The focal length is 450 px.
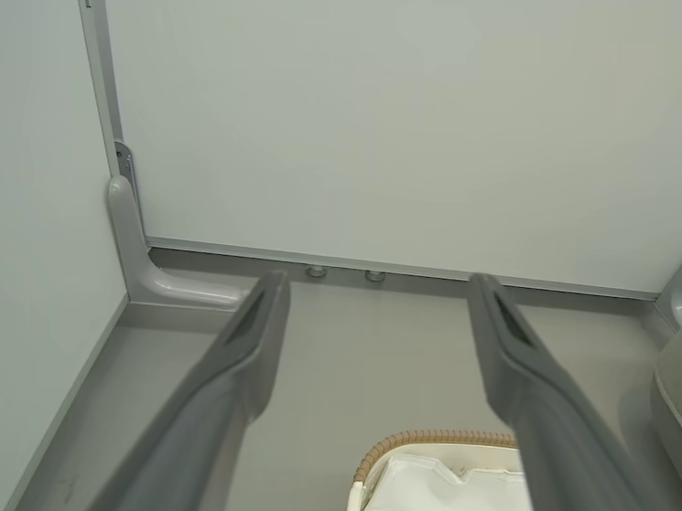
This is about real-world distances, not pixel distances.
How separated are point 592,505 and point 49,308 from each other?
0.51m

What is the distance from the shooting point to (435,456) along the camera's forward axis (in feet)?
1.48

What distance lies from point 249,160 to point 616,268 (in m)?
0.67

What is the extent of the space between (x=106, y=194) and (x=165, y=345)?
0.25 meters

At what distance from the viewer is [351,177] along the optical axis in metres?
0.68

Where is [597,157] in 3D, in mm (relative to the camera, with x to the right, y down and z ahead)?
(394, -151, 659)

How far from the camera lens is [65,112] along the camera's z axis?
43.5cm

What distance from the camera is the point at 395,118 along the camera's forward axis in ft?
2.05

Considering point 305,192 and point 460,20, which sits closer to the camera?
point 460,20

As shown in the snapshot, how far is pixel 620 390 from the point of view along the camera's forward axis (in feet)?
2.33

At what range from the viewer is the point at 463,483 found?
45.7 centimetres

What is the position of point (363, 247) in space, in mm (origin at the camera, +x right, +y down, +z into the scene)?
(42, -15, 759)

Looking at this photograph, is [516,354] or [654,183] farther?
[654,183]

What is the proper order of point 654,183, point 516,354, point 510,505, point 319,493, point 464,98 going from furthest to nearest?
point 654,183
point 464,98
point 319,493
point 510,505
point 516,354

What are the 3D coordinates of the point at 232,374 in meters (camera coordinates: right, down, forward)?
(-0.019, 0.021, 0.080)

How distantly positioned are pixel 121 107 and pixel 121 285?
0.24 m

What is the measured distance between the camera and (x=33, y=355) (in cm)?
42.9

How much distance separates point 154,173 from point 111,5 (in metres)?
0.22

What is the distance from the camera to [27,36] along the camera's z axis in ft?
1.20

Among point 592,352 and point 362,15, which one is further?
point 592,352

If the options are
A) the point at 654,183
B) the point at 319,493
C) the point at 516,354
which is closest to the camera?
the point at 516,354

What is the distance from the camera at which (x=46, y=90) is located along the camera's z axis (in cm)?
40.1

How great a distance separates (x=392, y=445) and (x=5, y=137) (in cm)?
42.5
